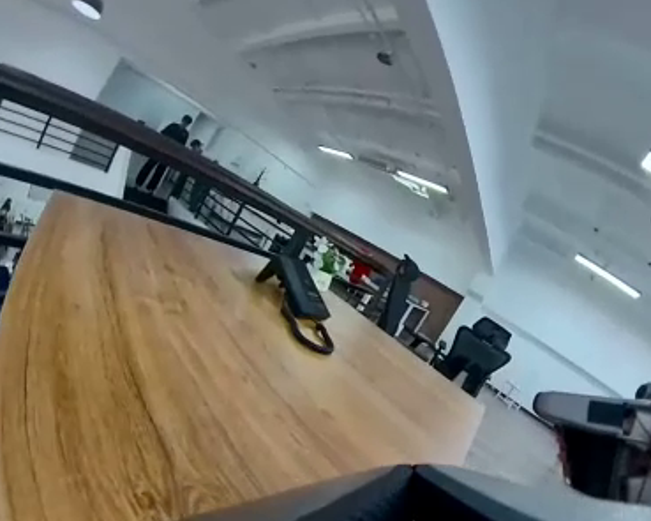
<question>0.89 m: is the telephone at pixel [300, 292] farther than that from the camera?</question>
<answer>no</answer>
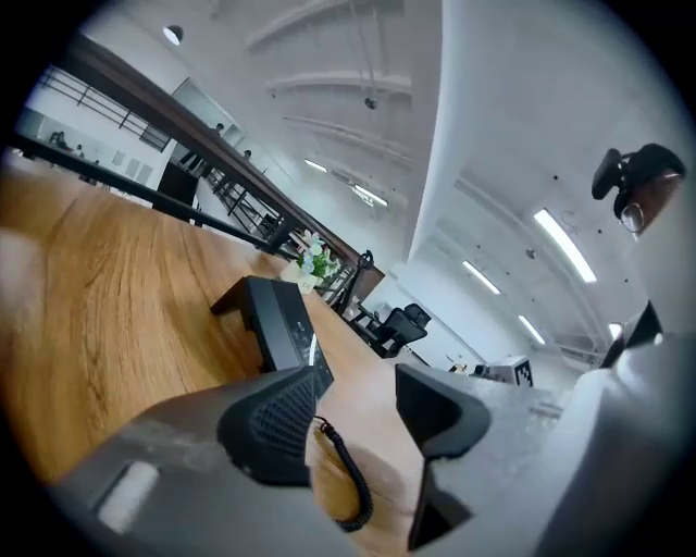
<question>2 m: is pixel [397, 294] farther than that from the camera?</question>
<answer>yes</answer>
